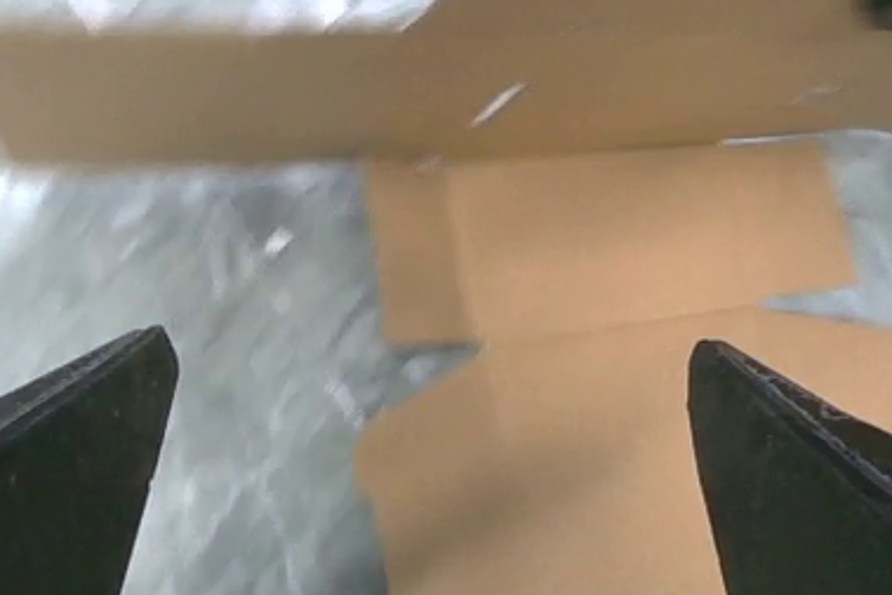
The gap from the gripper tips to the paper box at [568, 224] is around 157 millimeters.
